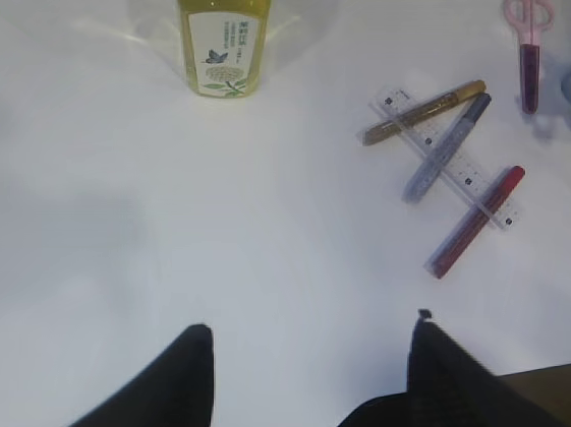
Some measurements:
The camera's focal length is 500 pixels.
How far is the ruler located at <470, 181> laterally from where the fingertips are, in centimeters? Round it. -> Right: 14cm.
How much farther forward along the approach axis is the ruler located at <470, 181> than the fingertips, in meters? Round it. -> Approximately 0.33m.
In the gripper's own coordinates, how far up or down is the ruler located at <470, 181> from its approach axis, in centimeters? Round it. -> Down: 5cm.
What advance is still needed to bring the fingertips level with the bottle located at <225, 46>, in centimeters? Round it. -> Approximately 26cm.
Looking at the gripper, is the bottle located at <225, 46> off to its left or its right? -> Left.
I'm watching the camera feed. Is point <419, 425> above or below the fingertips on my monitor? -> Below.
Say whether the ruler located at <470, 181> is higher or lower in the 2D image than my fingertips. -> Higher.
